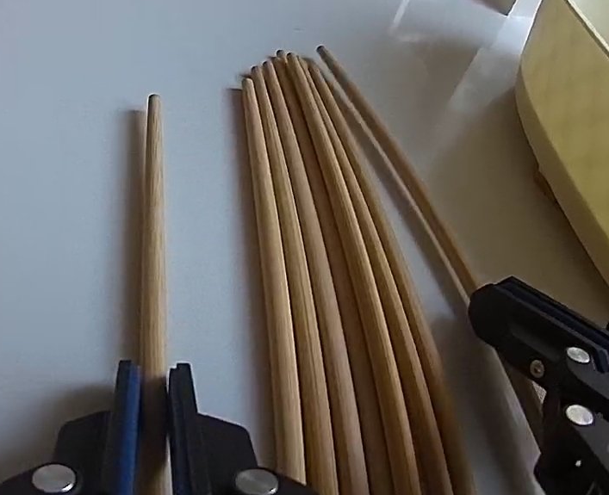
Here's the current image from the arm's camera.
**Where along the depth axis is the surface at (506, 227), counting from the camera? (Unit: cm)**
Approximately 22.2 cm.

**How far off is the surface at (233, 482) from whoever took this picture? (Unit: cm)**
7.7 cm.

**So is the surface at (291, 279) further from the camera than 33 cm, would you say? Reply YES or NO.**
NO

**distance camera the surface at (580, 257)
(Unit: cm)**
That's 23.5 cm.

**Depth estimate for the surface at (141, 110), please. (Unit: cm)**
The camera is 18.2 cm from the surface at (141, 110).

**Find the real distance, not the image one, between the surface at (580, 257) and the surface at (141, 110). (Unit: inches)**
It's about 8.3 in.

